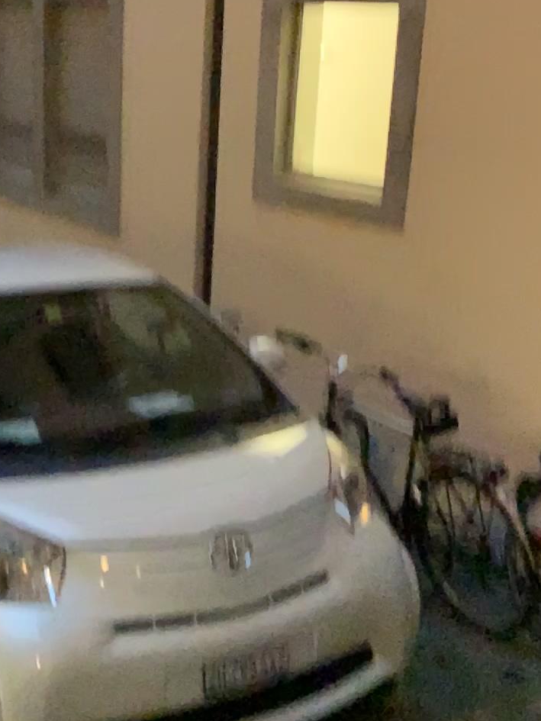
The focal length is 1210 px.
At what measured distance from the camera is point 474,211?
16.7 feet

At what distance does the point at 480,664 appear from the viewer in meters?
4.57

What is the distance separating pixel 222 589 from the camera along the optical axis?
138 inches

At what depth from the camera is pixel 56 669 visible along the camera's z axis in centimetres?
325

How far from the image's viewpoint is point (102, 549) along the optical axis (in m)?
3.39

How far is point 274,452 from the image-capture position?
13.0 feet

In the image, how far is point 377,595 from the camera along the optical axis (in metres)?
3.99

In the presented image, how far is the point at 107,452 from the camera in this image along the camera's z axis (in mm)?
3841

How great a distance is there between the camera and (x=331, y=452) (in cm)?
422
